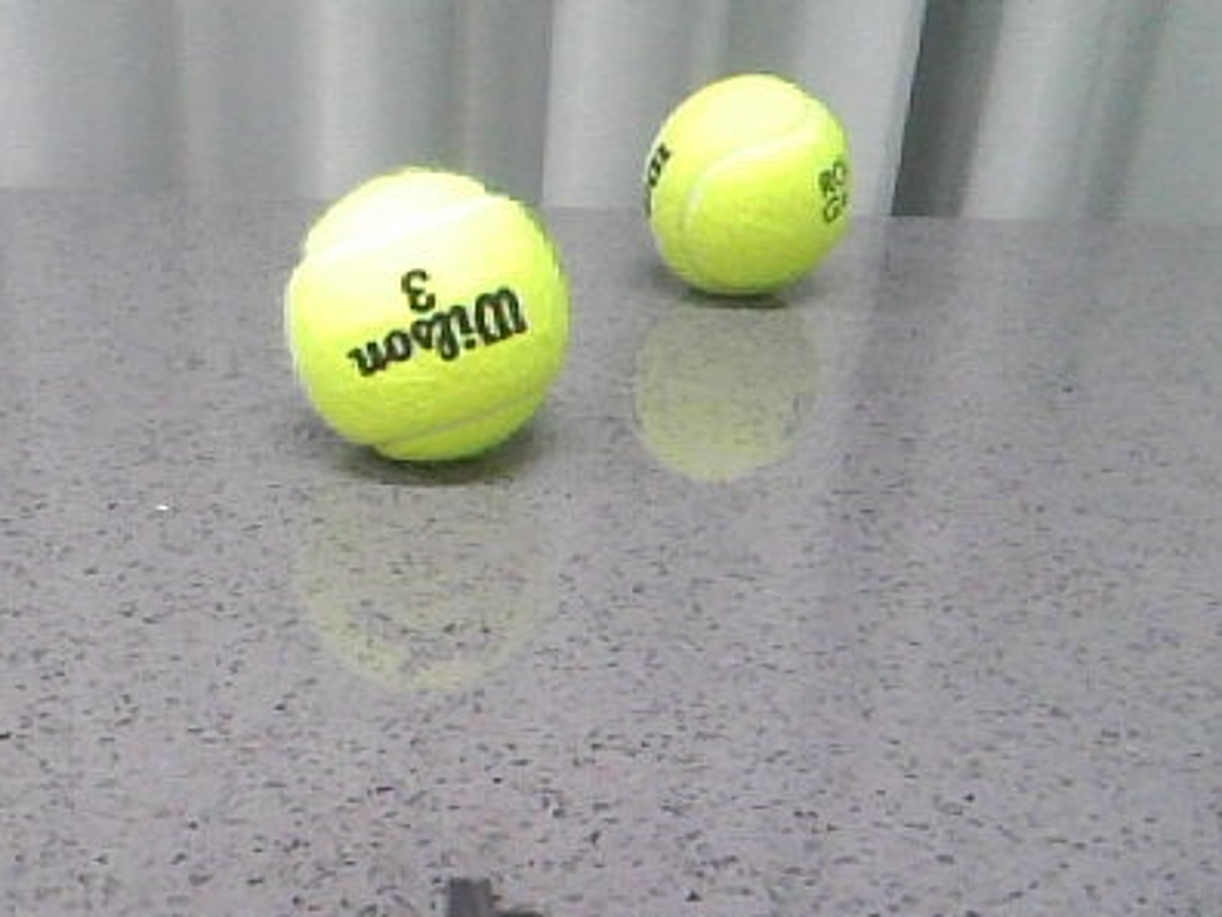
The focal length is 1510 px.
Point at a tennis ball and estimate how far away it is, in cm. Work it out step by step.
Position in the image: (424, 294)
Edge pixels: (363, 443), (488, 191)
Apparent size = sqrt((488 - 363)^2 + (443 - 191)^2) = 281 px
Real size ≈ 6.5 cm
Distance from the camera = focal length * real size / apparent size = 1510 * 6.5 / 281 = 34.9 cm
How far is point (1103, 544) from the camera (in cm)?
34.2
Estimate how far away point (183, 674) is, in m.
0.284
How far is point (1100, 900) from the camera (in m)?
0.230
